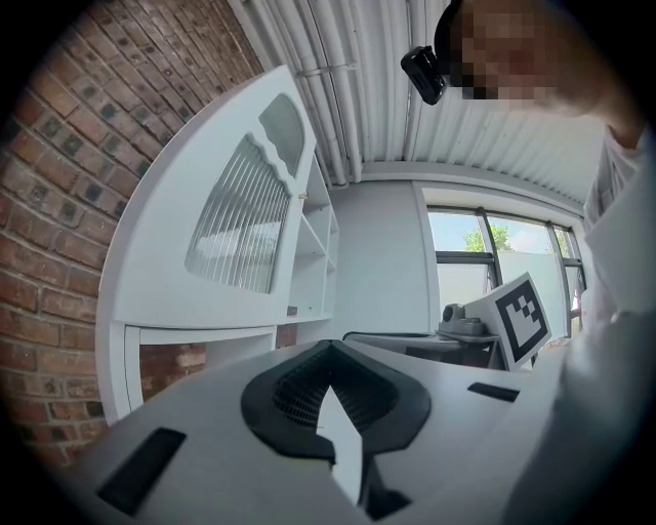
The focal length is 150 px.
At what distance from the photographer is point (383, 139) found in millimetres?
1276

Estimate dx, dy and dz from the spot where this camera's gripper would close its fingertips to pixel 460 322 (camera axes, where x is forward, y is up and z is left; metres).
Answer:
(0.002, -0.002, -0.115)

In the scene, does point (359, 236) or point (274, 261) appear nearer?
point (274, 261)

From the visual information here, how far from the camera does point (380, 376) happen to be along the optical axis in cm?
6.0

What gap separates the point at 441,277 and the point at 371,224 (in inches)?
36.29

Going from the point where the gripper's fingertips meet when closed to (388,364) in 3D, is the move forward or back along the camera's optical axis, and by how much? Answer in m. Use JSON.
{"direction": "back", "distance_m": 0.040}

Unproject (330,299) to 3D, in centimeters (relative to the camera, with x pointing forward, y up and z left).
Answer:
(97.3, -23.7, -1.5)

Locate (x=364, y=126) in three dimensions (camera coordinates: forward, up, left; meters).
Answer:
(1.147, 1.275, -0.338)

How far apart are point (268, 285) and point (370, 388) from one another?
0.255m

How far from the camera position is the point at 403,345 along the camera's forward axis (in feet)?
0.357

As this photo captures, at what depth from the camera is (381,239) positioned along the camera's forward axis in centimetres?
133.8

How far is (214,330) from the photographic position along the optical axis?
0.575ft

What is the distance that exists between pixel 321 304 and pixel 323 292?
2.13 inches

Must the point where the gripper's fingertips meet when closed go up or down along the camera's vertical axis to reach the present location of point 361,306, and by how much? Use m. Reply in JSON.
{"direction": "down", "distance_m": 0.293}

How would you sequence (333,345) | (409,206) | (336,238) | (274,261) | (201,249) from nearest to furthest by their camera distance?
1. (333,345)
2. (201,249)
3. (274,261)
4. (336,238)
5. (409,206)

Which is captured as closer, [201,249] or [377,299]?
[201,249]

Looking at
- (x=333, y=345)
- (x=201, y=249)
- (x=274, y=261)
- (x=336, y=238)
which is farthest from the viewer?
(x=336, y=238)

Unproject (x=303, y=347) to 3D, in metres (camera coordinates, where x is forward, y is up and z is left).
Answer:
(0.097, -0.057, 0.016)

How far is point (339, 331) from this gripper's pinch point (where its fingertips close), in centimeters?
117.4

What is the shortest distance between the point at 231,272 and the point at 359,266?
1177 mm

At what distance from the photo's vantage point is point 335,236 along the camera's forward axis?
3.655ft

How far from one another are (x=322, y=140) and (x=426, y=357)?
1.437 metres

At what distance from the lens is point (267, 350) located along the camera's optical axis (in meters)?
0.300

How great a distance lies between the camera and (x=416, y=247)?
49.46 inches

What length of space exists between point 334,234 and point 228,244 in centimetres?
95.4

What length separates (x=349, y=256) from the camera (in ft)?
4.416

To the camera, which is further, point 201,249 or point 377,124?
point 377,124
